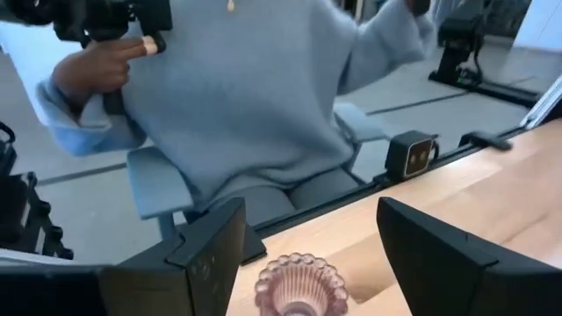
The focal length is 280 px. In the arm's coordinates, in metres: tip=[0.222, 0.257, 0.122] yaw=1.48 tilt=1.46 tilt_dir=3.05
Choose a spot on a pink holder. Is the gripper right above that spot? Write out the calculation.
Pink holder: at (299, 285)
Spot straight below the gripper: (304, 268)
Error right in the picture ~ -0.003 m
Error up in the picture ~ -0.005 m
Picture right, in the arm's axes = (cos(yaw), sin(yaw)) = (cos(1.48), sin(1.48)) = (0.091, 0.996)
Picture up, in the arm's axes = (-sin(yaw), cos(yaw)) = (-0.996, 0.091)
Move = error right * picture right + error up * picture up = -0.003 * (0.091, 0.996) + (-0.005) * (-0.996, 0.091) = (0.005, -0.003) m
New position = tip + move = (0.222, 0.257) + (0.005, -0.003) = (0.227, 0.254) m
Distance to move = sqrt(0.005**2 + (-0.003)**2) = 0.006 m
Lined up (within 0.02 m)? 0.006 < 0.02, so yes
